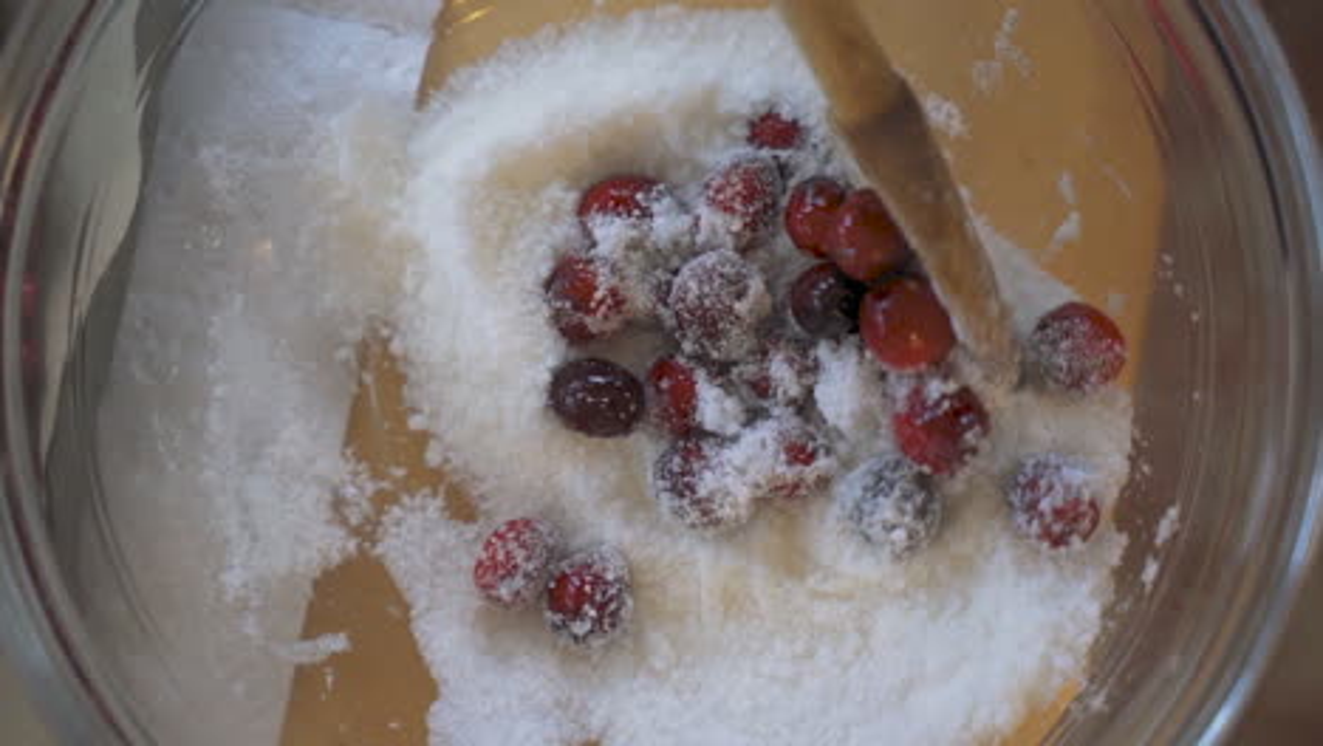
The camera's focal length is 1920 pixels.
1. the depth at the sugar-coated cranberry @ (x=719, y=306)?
The photo places the sugar-coated cranberry @ (x=719, y=306) at a depth of 0.302 metres.
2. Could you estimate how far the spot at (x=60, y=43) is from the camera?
Relative to the camera, the spot at (x=60, y=43) sits at a depth of 0.310 metres.
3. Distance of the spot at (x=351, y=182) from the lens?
From the lens, the spot at (x=351, y=182) is about 0.321 metres away.
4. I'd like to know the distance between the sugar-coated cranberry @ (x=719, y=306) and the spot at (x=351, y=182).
From the sugar-coated cranberry @ (x=719, y=306) to the spot at (x=351, y=182) it is 0.067 metres.
